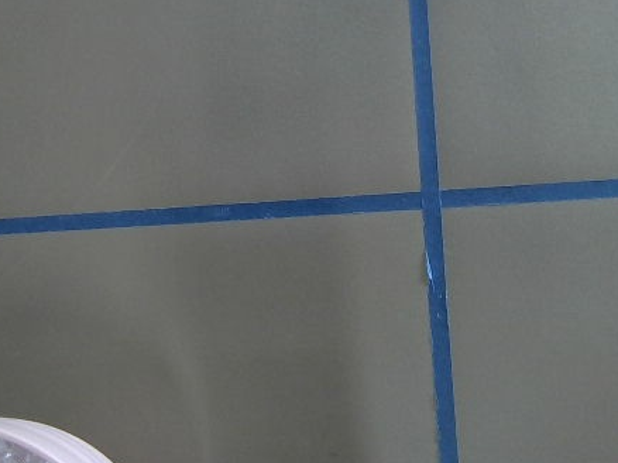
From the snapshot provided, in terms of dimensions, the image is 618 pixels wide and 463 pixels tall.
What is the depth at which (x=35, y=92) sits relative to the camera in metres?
0.400

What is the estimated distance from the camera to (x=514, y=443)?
1.197ft

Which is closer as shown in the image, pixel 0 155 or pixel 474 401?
pixel 474 401

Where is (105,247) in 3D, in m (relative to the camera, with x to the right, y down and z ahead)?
(-0.124, 0.010, 0.393)

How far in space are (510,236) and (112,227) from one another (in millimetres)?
232

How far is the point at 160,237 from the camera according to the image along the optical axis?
0.389m

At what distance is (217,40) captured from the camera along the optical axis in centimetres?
38.7

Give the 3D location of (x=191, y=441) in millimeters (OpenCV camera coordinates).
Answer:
(-69, 122, 384)

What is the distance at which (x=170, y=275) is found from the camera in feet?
1.273

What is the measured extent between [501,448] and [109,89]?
30.7cm

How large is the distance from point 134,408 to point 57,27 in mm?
240

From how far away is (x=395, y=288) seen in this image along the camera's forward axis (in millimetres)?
373

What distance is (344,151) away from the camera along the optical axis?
1.239 feet

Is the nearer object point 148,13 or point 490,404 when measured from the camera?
point 490,404

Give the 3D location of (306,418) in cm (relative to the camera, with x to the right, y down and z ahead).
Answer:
(-0.1, 10.6, 37.7)

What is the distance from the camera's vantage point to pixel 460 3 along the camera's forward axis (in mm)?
371

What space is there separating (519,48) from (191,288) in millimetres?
233

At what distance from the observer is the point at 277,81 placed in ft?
1.255

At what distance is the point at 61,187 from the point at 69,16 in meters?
0.108

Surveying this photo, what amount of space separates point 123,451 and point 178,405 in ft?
0.142
